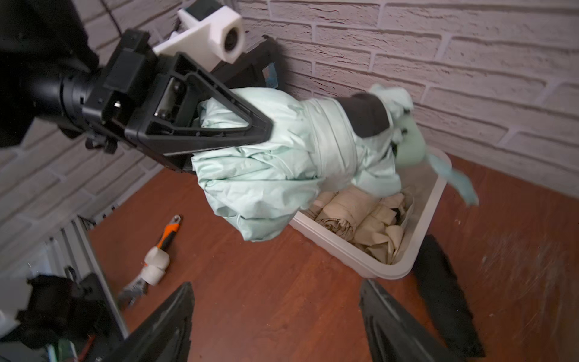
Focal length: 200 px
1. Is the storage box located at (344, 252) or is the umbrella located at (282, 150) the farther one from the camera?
The storage box.
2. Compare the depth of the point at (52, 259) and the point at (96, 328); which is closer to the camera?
The point at (96, 328).
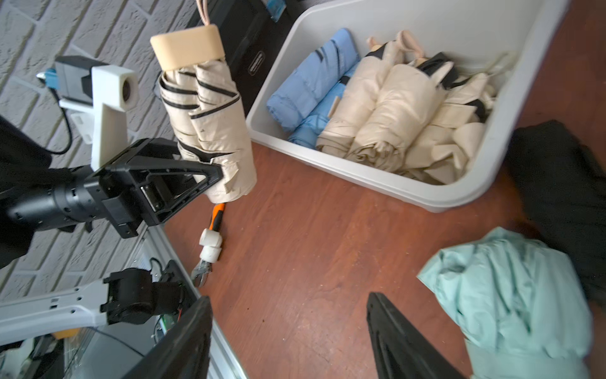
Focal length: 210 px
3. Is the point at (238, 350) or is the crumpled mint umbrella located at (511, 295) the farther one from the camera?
The point at (238, 350).
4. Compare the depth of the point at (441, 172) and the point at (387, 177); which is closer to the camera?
The point at (387, 177).
